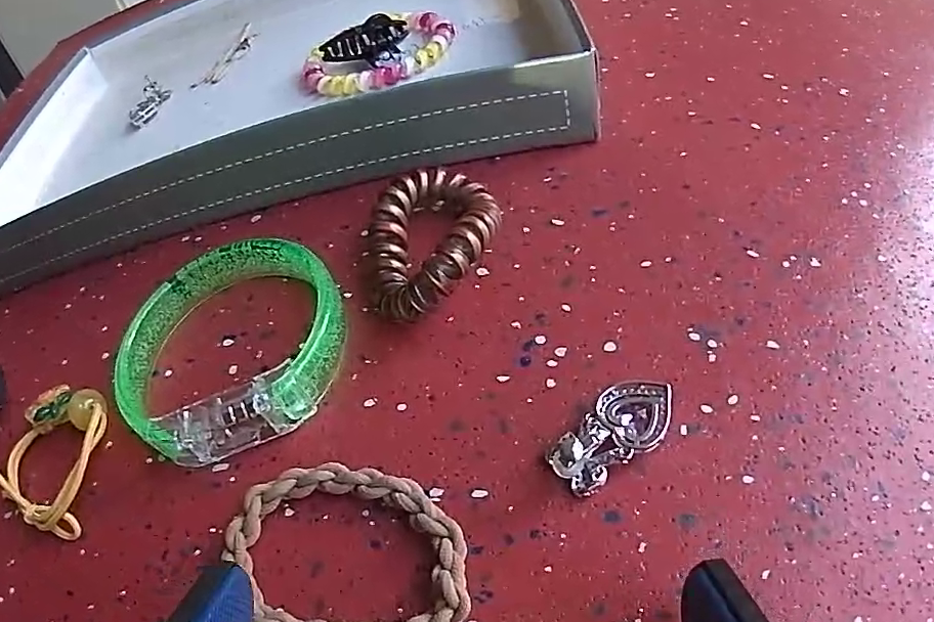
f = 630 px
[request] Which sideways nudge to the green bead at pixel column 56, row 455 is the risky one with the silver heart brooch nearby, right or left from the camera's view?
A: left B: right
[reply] B: right
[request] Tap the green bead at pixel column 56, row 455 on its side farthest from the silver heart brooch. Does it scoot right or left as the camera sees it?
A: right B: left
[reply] A: right
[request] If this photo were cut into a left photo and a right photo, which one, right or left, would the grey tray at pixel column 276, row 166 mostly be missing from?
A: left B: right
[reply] B: right
